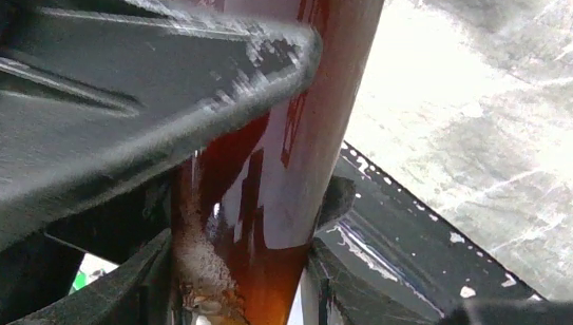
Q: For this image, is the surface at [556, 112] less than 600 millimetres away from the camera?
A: Yes
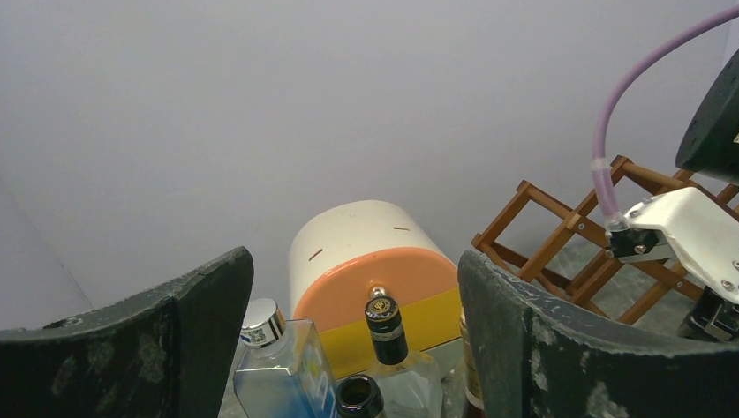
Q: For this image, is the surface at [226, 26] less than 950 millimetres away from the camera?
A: Yes
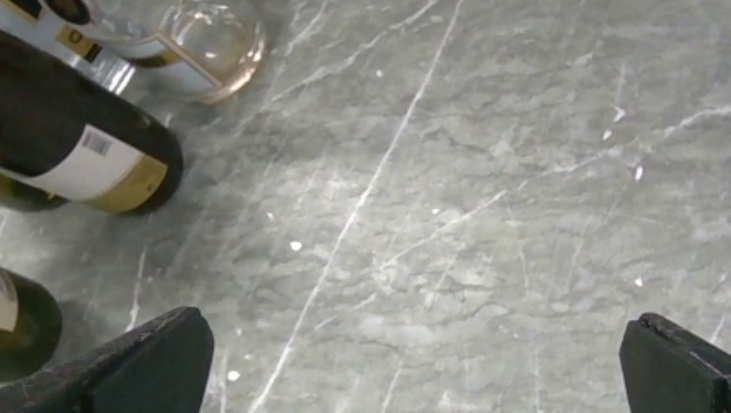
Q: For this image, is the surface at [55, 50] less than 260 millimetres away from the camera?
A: No
